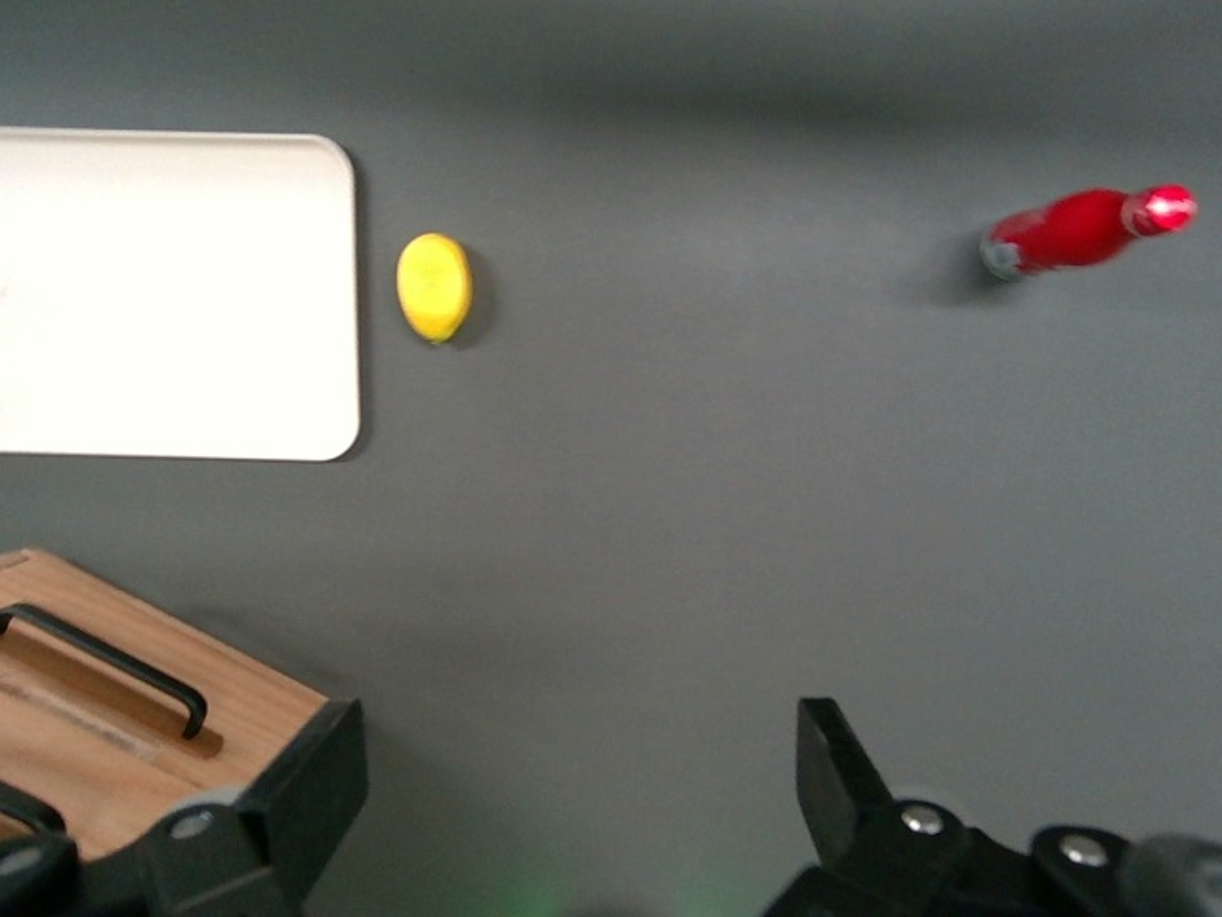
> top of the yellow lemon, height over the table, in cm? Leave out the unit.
4.1
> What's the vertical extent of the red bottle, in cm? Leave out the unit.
18.0
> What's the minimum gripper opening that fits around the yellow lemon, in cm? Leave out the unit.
5.8
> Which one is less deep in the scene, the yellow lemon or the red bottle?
red bottle
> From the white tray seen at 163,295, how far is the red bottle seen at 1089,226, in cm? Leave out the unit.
71.7
